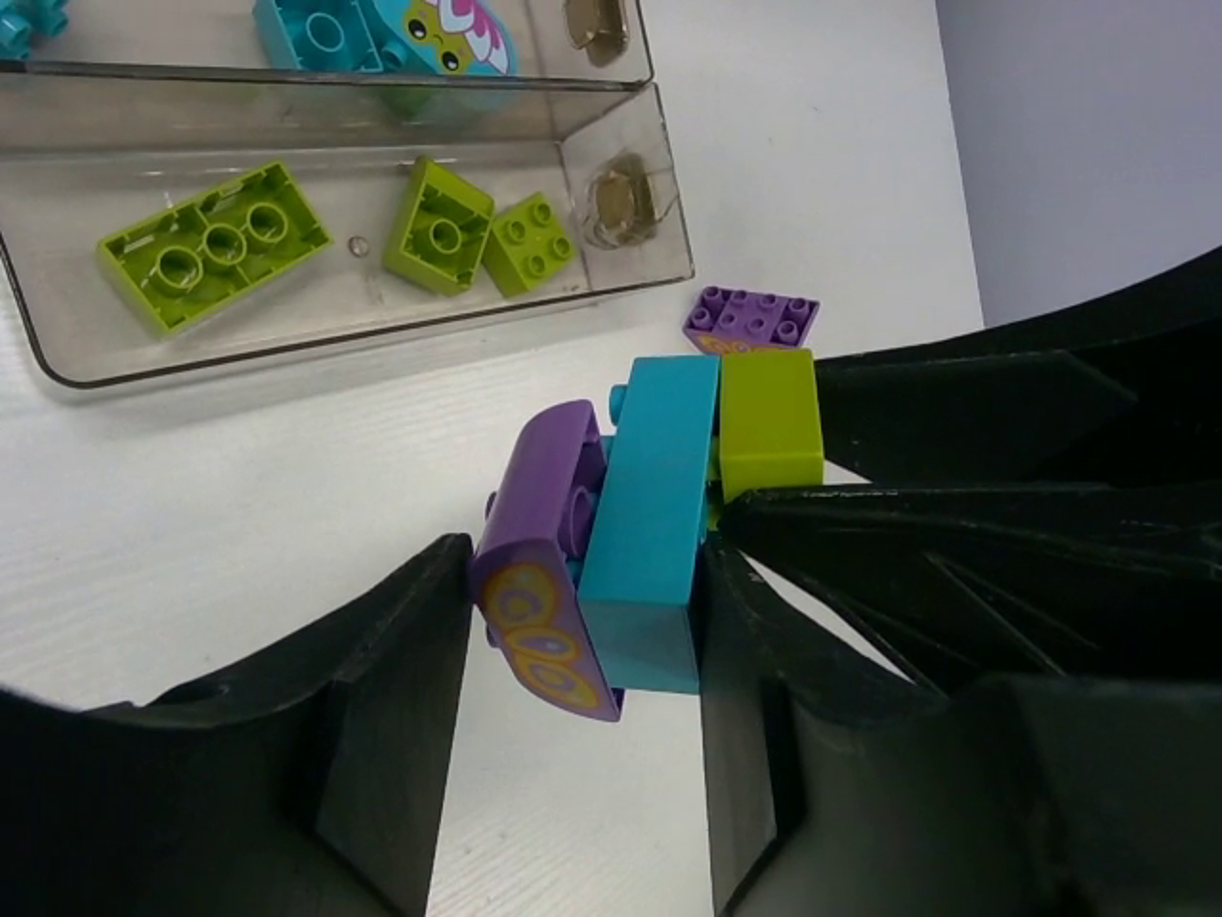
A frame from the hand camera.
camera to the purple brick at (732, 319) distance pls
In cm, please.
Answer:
about 38.0 centimeters
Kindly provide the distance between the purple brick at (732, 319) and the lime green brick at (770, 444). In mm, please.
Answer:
about 255 millimeters
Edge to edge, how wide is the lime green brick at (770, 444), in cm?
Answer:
about 1.8 centimeters
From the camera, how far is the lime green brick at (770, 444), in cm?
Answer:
about 13.8 centimeters
